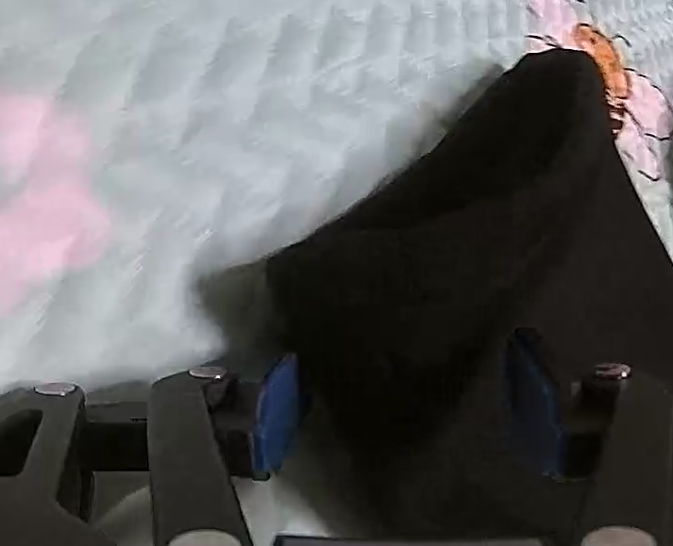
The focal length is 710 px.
Range to point (37, 101)?
14.5 cm
Need depth of point (125, 227) from the camera.
15.4 cm
Point (37, 101) is how far from point (122, 204)?
3.1 cm
Of point (470, 63) and point (122, 204), which sits deeper in the scene?
point (470, 63)
Say the depth of point (139, 70).
16.5 cm
Checking: how far is point (335, 154) from my camera right now?
20.4 cm
